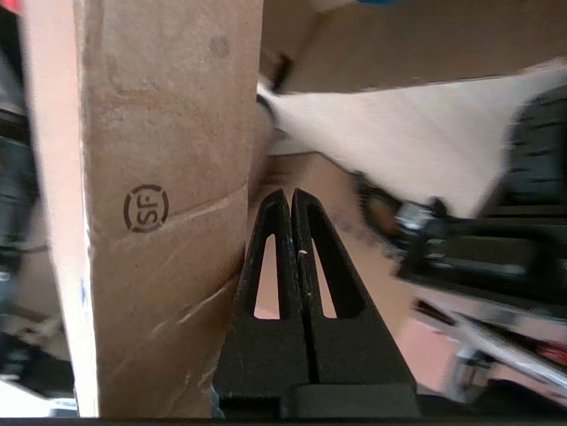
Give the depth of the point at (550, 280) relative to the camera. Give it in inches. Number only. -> 11.1
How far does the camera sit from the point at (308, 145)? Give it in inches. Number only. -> 39.9
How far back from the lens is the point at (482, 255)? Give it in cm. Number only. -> 32.7
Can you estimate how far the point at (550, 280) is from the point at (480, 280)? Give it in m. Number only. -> 0.054
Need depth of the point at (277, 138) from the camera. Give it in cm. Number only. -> 108.0
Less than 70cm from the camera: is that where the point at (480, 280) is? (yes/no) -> Yes.
